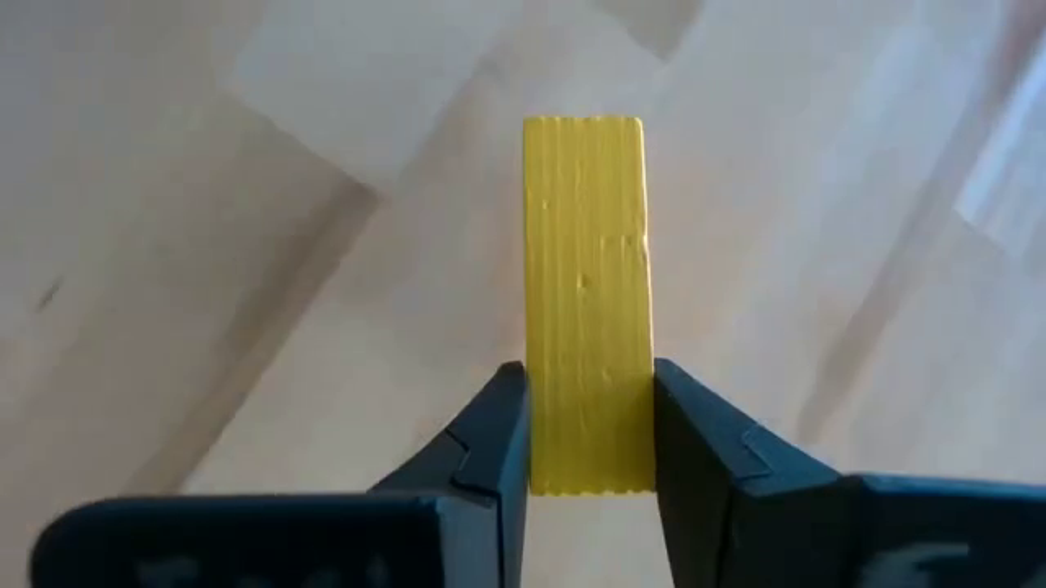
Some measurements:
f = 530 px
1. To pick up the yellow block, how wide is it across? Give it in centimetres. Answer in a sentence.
The true width of the yellow block is 2.1 cm.
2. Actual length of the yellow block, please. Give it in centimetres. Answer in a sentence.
A ruler laid along the yellow block would read about 6.4 cm.
